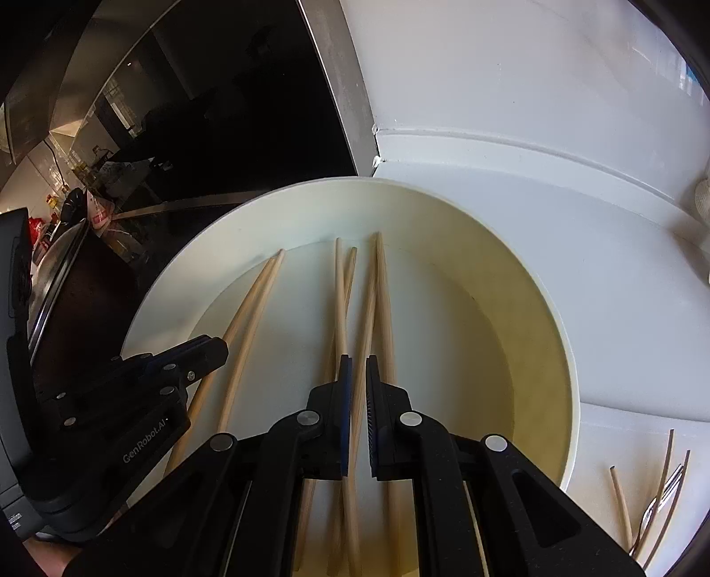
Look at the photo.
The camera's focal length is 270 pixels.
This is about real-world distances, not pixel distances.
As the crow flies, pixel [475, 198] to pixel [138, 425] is 12.0 inches.
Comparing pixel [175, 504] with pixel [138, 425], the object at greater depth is pixel [138, 425].
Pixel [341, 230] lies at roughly 8.2 inches from the camera.
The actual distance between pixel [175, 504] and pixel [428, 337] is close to 6.1 inches.
